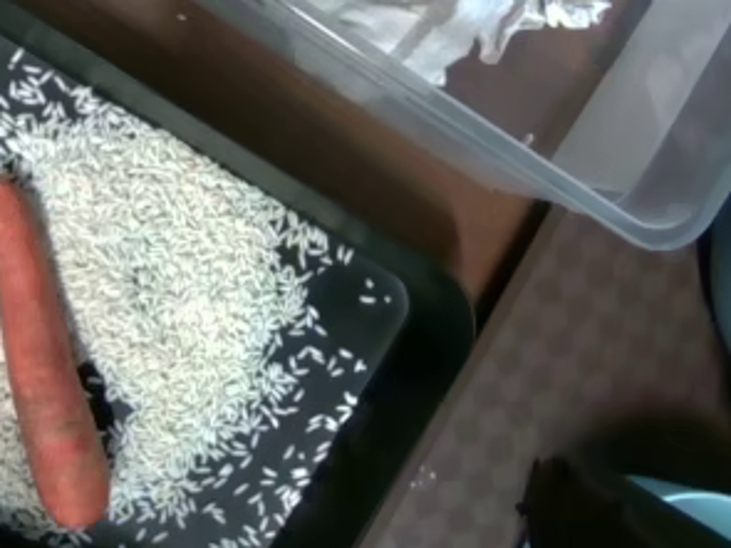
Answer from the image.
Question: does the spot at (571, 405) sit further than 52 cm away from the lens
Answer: no

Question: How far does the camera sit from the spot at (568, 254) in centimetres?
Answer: 37.0 cm

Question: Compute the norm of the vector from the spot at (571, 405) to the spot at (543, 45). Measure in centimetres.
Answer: 15.7 cm

